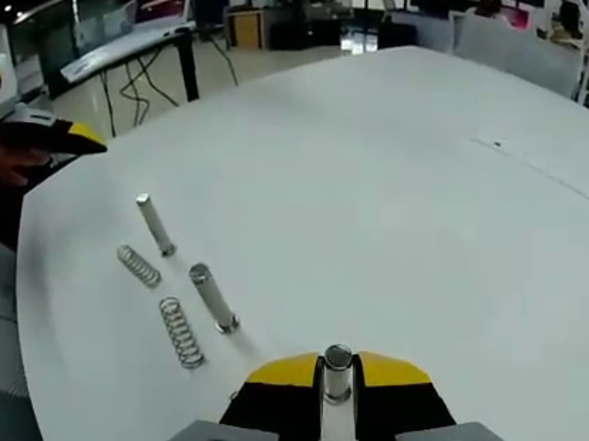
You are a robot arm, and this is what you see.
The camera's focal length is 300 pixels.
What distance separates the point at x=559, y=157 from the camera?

12.9 in

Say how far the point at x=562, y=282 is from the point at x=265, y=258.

10.0 in

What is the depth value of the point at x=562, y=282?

6.9 in

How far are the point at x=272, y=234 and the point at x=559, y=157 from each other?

17.6 in

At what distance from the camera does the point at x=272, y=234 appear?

10.0 in

